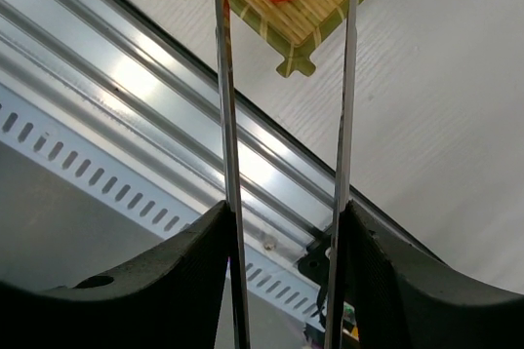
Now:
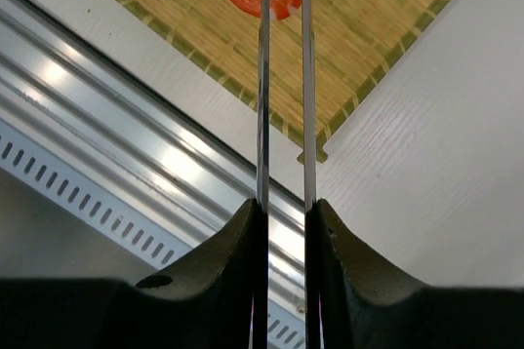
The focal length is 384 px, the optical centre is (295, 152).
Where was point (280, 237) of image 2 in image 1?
[246, 164]
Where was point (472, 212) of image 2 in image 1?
[468, 146]
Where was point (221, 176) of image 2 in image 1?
[176, 89]
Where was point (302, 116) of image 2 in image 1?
[284, 14]
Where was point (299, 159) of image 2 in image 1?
[278, 70]
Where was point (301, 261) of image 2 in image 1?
[269, 194]
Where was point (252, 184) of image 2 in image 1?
[216, 100]
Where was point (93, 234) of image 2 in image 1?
[10, 154]
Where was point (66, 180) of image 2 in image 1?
out of view
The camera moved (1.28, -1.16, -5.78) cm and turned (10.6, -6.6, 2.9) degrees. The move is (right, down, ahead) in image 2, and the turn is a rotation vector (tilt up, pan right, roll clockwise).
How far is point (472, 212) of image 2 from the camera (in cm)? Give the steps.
Match in image 1: (468, 146)
Lens distortion: small
With the camera's turn undone = (468, 146) rotated by (-10.6, 6.6, -2.9) degrees = (528, 209)
Parallax in x = 528 − 472 = 56 px
Pixels from centre = 528 − 295 = 233 px
Depth = (focal length × move right − pixels from centre × move ahead) ÷ parallax = (384 × 1.28 − 233 × (-5.78)) ÷ 56 = (491.52 − (-1346.74)) ÷ 56 = 1838.26 ÷ 56 = 32.8 cm
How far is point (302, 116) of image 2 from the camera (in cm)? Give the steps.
Match in image 1: (284, 14)
Lens distortion: small
With the camera's turn undone = (284, 14) rotated by (-10.6, 6.6, -2.9) degrees = (323, 89)
Parallax in y = 89 − 116 = -27 px
Pixels from centre = 89 − 152 = -63 px
Depth = (focal length × move down − pixels from centre × move ahead) ÷ parallax = (384 × (-1.16) − (-63) × (-5.78)) ÷ (-27) = (-445.44 − 364.14) ÷ (-27) = -809.58 ÷ (-27) = 30.0 cm
